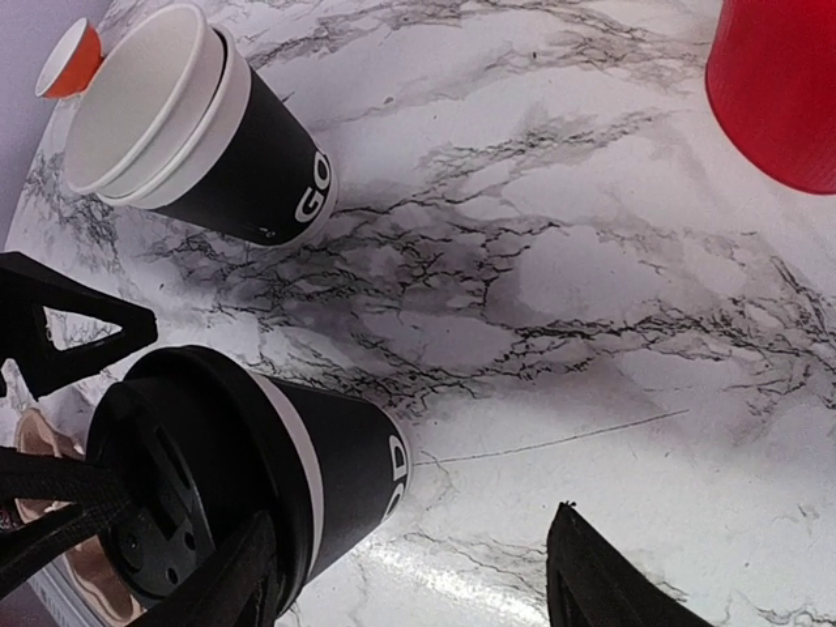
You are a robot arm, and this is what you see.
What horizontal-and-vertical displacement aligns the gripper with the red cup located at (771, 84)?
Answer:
14 cm to the right; 11 cm up
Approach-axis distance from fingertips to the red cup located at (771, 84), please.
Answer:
8 cm
